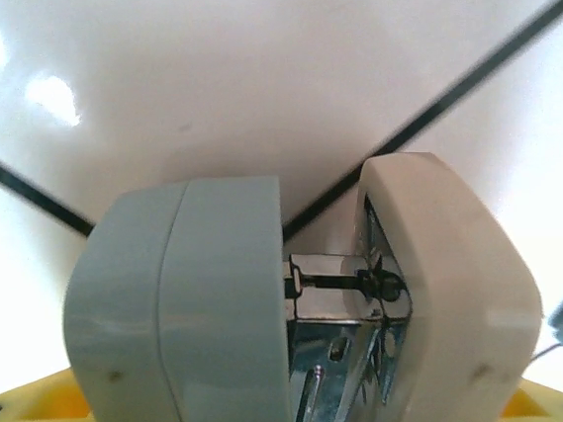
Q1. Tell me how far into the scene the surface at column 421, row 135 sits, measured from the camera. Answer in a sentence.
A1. The surface at column 421, row 135 lies at roughly 3.0 in from the camera.

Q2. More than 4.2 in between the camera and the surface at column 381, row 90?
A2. Nope.

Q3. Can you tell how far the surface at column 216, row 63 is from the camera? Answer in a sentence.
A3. The distance from the camera to the surface at column 216, row 63 is 2.5 in.

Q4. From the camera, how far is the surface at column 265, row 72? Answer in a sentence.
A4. From the lens, the surface at column 265, row 72 is about 2.6 in away.

